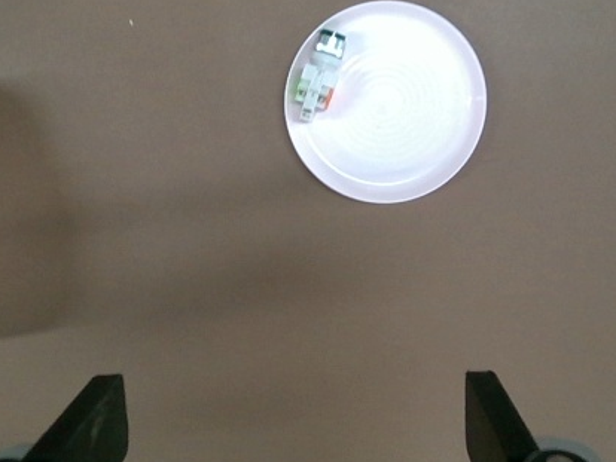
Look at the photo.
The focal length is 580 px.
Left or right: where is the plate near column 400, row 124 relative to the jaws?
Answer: right
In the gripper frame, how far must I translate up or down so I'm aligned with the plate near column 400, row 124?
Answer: up: 6 cm
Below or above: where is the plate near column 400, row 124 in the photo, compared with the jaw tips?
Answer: above
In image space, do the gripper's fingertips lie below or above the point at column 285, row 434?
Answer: above
